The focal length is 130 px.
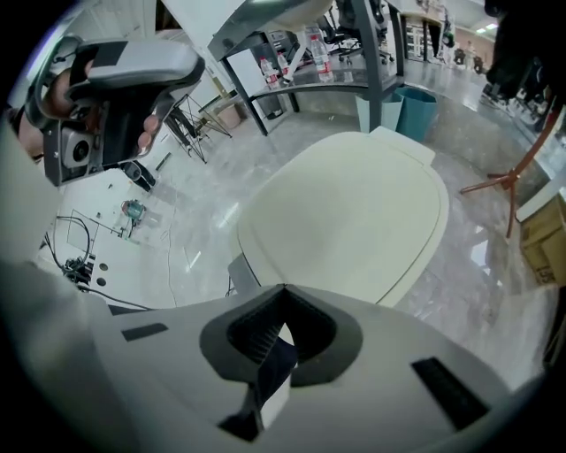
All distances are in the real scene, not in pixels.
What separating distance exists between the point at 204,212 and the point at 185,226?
0.851 ft

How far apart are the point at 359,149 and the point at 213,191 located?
112.4 centimetres

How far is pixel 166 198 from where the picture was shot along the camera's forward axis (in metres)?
1.50

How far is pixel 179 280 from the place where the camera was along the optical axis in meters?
0.76

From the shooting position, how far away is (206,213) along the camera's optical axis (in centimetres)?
93.4

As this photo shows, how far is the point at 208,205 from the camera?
97.1cm

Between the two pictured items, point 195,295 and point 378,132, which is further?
point 195,295

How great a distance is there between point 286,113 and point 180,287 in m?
1.83

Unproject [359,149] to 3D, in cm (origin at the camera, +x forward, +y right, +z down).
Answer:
(16.1, 10.7, -10.4)

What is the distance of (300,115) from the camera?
106.9 cm

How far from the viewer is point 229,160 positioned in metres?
1.16

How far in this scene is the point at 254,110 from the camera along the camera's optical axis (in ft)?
2.91

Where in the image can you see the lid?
[349, 209]

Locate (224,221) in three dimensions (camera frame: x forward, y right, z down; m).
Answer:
(0.816, -0.388, -0.004)

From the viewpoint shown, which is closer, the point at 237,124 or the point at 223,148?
the point at 223,148

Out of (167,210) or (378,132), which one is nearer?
(378,132)

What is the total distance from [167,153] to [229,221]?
4.39 metres

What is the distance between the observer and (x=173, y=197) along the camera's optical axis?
138.4cm
